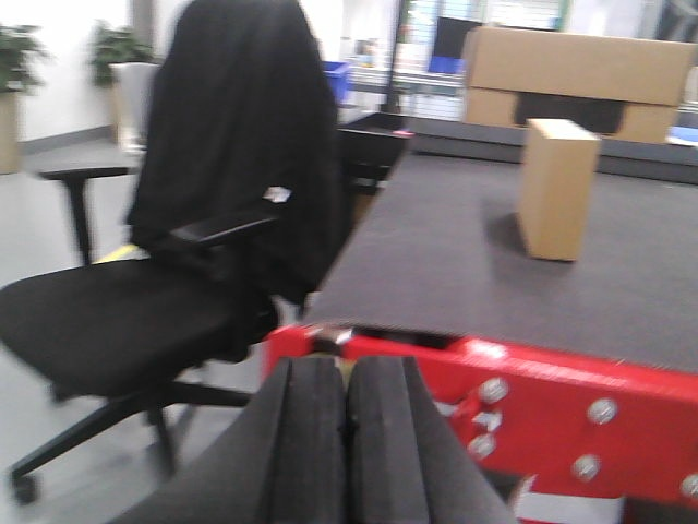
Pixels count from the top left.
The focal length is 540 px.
Operator: Which is at a greater distance from the camera, the dark coat located at (224, 142) or the spot at (46, 397)? Format: JSON
Robot: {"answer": "spot at (46, 397)"}
Operator: How much further from the lens than the spot at (443, 323) is the spot at (173, 314)? [mm] A rough figure will do. Format: JSON
Robot: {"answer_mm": 717}
Operator: Is there a wider cardboard box in this image? Format: JSON
Robot: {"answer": true}
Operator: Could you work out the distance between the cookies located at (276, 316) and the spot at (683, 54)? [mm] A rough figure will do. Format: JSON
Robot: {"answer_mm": null}
